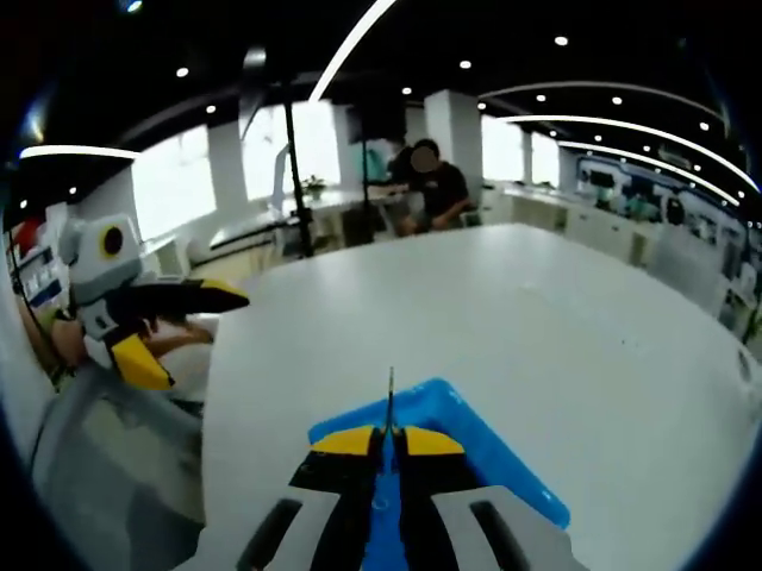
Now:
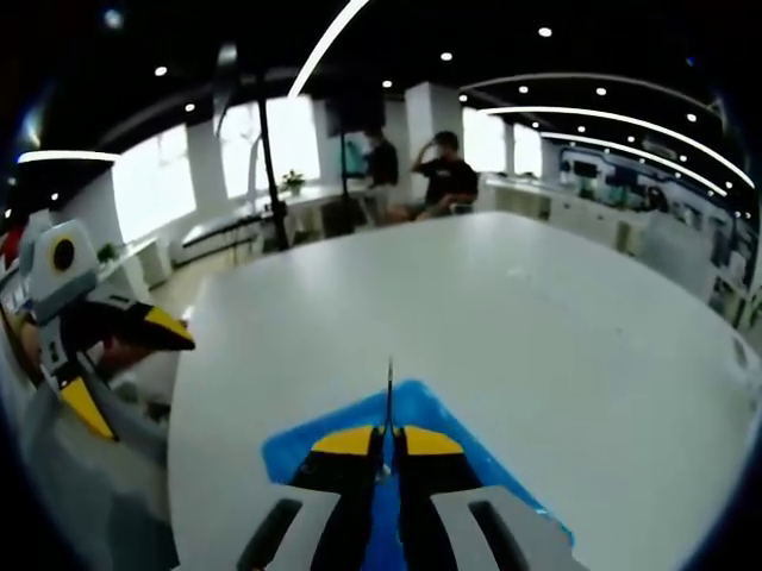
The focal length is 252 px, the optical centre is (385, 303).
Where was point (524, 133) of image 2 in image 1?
[542, 142]
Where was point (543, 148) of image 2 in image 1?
[561, 157]
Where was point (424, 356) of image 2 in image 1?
[442, 359]
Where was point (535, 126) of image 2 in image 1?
[552, 135]
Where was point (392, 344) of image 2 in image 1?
[413, 348]
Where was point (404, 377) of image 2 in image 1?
[428, 376]
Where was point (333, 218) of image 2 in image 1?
[352, 222]
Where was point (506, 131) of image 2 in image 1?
[524, 140]
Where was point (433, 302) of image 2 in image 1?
[451, 311]
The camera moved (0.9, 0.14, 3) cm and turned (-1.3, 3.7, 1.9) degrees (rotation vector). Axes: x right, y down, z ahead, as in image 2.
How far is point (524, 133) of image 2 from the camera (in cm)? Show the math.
In image 1: (542, 142)
Lens distortion: too large to triangulate
Estimated depth ≈ 424.3 cm
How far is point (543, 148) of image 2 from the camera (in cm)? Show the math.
In image 1: (561, 157)
Lens distortion: too large to triangulate
Estimated depth ≈ 449.4 cm
